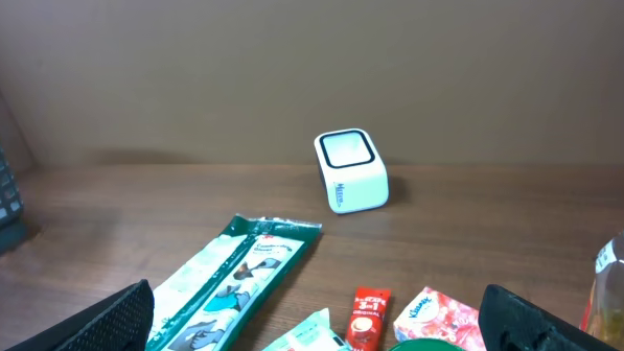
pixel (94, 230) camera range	54 centimeters
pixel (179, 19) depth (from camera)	62 centimeters
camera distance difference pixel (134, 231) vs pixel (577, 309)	23 centimeters
